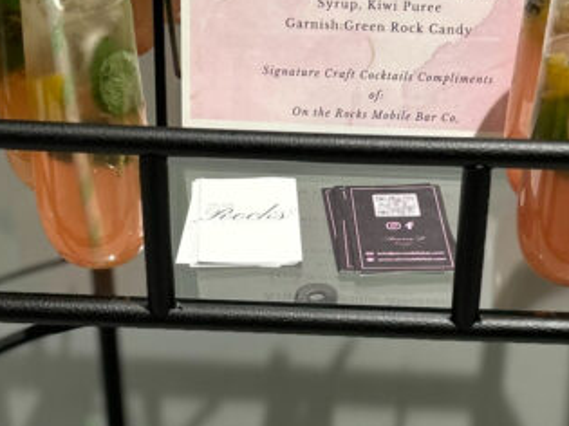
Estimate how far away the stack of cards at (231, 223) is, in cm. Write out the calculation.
Endpoints: (182, 229), (301, 229)
Actual span ≈ 7.2 cm
Apparent span = 301 - 182 = 119 px
Focal length ≈ 1490 px
Distance from the camera = focal length · actual span / apparent span = 1490 · 7.2 / 119 = 90.2 cm
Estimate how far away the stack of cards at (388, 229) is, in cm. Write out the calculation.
Endpoints: (328, 231), (452, 231)
Actual span ≈ 7.5 cm
Apparent span = 452 - 328 = 124 px
Distance from the camera = focal length · actual span / apparent span = 1490 · 7.5 / 124 = 90.1 cm
